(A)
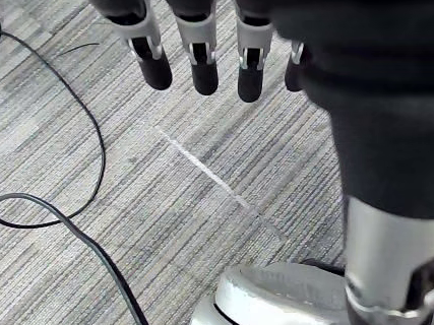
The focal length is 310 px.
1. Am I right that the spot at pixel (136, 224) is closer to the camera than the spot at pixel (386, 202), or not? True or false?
false
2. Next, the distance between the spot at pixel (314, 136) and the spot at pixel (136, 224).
I'd say 326 mm.
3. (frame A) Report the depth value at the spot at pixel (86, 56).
I'd say 629 mm.
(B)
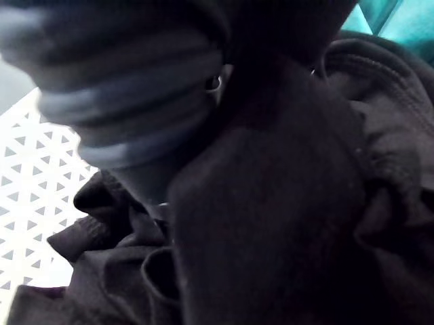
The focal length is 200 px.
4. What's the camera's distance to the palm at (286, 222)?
The depth is 68 mm.
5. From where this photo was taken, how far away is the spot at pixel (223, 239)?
The depth is 63 mm.
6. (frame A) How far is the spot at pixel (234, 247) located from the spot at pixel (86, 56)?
465 mm
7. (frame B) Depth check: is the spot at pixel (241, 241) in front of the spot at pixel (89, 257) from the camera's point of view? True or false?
true
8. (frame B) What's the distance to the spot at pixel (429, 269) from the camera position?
Maybe 61 mm.
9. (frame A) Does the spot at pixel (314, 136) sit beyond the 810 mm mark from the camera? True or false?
false
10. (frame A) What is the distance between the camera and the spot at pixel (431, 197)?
Looks like 72 mm.
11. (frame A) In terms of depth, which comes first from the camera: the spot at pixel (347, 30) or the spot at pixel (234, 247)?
The spot at pixel (347, 30) is nearer.
